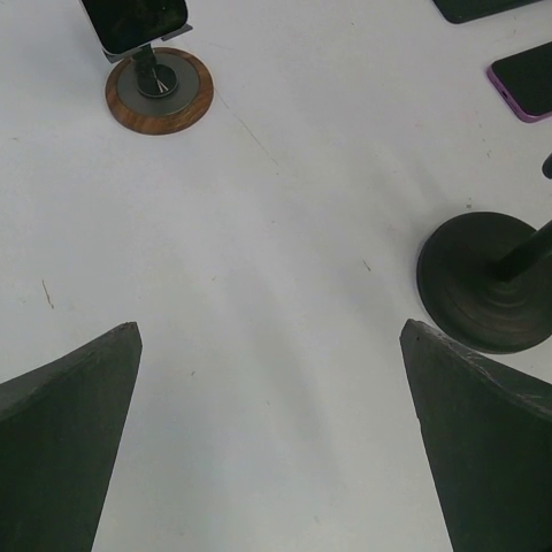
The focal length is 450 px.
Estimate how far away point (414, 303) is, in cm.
33.5
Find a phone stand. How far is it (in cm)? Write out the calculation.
Pixel: (160, 91)
Edge pixels: (107, 84), (212, 99)
Size in pixels = √((212 - 107)² + (99 - 84)²) = 106 px
Actual size ≈ 9.1 cm
Depth = focal length · actual size / size in pixels = 450 · 9.1 / 106 = 38.6 cm
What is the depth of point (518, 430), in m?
0.083
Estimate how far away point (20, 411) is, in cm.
8.3
